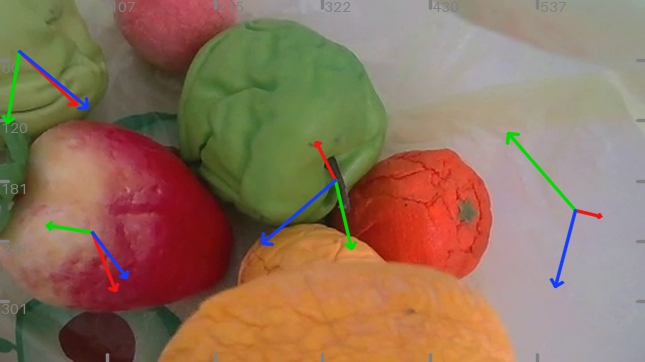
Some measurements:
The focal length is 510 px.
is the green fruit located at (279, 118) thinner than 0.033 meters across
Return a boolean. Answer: False
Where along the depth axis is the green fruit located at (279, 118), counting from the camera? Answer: The green fruit located at (279, 118) sits about 0.155 meters away.
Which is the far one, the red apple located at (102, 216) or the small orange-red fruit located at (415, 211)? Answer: The small orange-red fruit is more distant.
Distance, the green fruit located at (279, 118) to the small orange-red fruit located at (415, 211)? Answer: Around 0.062 meters.
